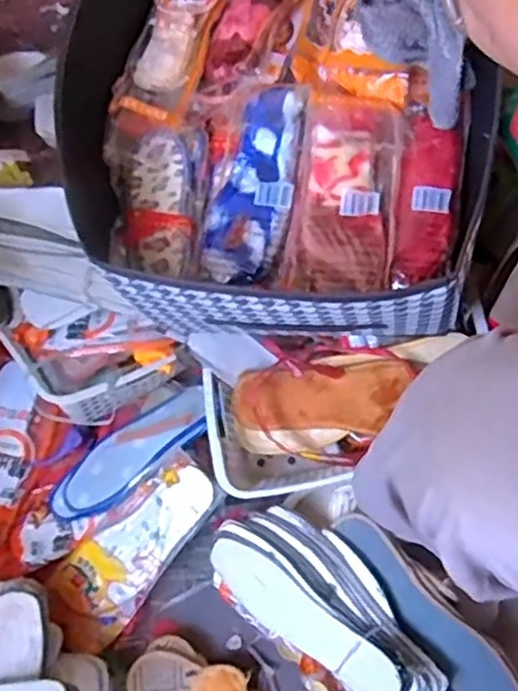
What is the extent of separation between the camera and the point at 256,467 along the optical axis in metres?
0.794

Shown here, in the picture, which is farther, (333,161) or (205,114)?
(205,114)

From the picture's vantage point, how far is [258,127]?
612mm

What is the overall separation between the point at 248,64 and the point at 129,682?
600 mm

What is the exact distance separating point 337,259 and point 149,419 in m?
0.326

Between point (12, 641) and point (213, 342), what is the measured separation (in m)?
0.327

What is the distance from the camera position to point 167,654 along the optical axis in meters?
0.724

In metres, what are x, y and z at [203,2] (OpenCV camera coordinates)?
(-0.050, -0.326, 0.659)

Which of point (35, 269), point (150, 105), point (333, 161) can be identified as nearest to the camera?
point (333, 161)

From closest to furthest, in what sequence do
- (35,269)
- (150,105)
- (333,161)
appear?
1. (333,161)
2. (150,105)
3. (35,269)

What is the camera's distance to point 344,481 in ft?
2.273

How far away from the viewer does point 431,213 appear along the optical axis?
56.0 centimetres

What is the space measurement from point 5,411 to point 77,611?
0.770ft

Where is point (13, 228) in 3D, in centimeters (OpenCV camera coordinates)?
(-23.5, -11.8, 72.3)

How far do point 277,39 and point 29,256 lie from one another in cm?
31.7

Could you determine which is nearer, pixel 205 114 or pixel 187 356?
pixel 205 114

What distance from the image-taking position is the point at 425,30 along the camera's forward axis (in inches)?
20.84

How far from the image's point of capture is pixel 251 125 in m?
0.614

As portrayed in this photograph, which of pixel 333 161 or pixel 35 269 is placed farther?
pixel 35 269

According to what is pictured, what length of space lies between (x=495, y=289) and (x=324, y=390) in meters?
0.203

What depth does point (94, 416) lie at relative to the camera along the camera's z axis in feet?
2.551

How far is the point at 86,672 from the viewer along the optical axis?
2.351 ft

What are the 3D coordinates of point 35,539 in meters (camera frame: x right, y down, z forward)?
(-0.227, 0.200, 0.788)
